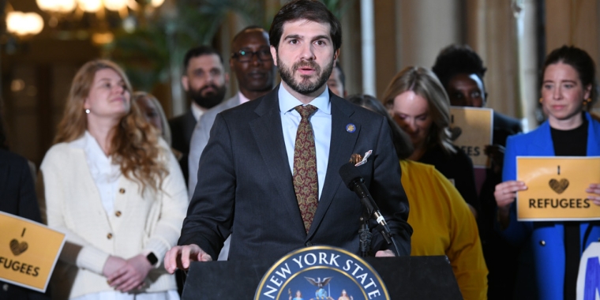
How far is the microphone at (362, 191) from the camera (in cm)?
467.5
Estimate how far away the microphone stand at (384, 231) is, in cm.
455.5
